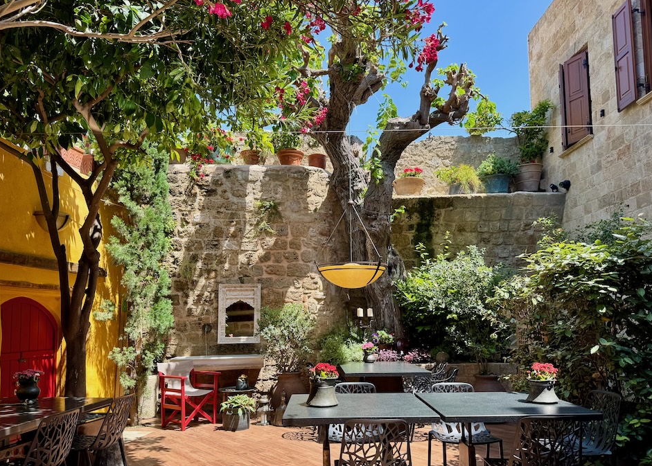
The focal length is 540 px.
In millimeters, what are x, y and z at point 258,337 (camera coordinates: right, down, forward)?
(-938, 1445, 7468)

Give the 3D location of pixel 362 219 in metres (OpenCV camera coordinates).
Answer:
(0.53, -0.20, 7.87)

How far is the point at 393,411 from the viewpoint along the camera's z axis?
3.49 m

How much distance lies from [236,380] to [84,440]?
11.0ft

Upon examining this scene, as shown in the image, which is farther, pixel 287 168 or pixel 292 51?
pixel 287 168

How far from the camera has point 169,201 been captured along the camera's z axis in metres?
7.66

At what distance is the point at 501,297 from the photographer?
20.8 ft

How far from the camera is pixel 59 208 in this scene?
19.2 ft

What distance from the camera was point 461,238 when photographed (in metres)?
8.66

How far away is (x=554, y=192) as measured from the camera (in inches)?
342

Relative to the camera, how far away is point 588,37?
7.66 metres

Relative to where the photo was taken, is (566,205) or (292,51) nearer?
(292,51)

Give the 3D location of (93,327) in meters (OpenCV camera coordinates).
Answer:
(-2.76, 1.12, 6.44)

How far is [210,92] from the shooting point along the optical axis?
425 centimetres

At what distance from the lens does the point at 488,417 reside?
10.6ft

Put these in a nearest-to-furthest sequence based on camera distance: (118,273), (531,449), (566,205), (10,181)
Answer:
(531,449), (10,181), (118,273), (566,205)

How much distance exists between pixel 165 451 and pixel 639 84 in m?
6.67

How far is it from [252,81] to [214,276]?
171 inches

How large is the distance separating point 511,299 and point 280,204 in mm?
3469

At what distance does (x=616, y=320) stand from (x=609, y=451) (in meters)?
1.17

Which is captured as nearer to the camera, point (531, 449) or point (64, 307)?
point (531, 449)

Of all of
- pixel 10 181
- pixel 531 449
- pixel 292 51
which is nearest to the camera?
pixel 531 449

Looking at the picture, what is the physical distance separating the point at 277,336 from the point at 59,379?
269cm
